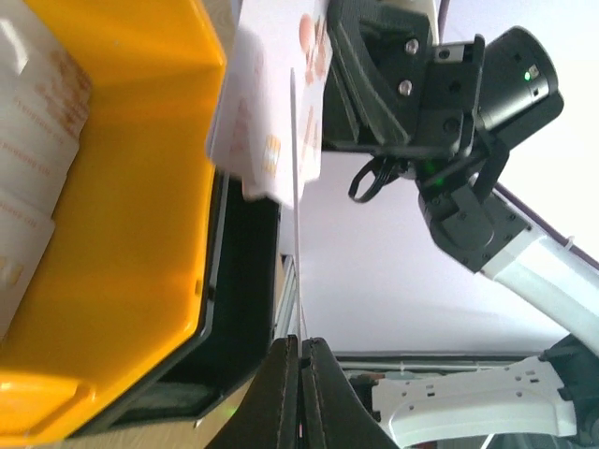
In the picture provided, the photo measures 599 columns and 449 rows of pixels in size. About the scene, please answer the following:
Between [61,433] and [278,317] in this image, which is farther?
[278,317]

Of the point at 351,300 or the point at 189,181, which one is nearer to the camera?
the point at 189,181

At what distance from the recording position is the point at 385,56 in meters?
0.186

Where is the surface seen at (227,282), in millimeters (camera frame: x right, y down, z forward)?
(-51, 39, 267)

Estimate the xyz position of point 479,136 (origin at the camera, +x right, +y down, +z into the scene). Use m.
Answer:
(0.130, -0.066, 0.262)

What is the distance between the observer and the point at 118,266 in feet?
0.489

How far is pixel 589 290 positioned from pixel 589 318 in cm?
2.8

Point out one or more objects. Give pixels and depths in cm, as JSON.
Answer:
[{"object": "orange bin", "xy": [139, 234], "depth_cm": 15.4}]

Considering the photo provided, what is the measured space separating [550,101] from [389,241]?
0.416m

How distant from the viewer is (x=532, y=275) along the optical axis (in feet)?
0.940

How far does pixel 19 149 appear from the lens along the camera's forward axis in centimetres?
14.7

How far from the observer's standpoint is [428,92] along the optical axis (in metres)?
0.200

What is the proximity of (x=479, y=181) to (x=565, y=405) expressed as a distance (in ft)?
0.821

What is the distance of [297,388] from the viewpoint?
72 millimetres

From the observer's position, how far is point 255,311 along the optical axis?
25.6cm

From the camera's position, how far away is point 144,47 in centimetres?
17.4

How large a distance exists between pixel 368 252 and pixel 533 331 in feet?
1.266

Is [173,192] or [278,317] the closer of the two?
[173,192]
